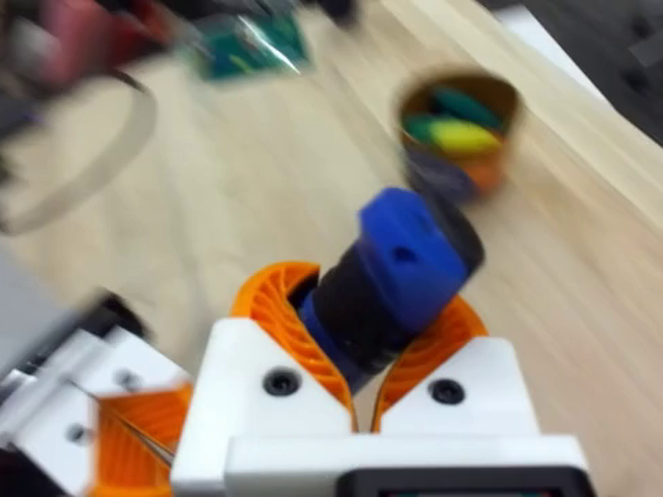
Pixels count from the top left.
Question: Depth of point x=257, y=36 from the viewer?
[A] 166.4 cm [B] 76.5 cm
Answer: B

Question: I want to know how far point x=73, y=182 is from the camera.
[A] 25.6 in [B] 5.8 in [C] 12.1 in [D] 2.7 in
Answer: A

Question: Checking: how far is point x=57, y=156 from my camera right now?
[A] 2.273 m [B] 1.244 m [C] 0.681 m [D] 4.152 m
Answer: C

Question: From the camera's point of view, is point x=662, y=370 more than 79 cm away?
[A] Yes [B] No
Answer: B

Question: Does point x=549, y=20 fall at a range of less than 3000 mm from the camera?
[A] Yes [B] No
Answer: A

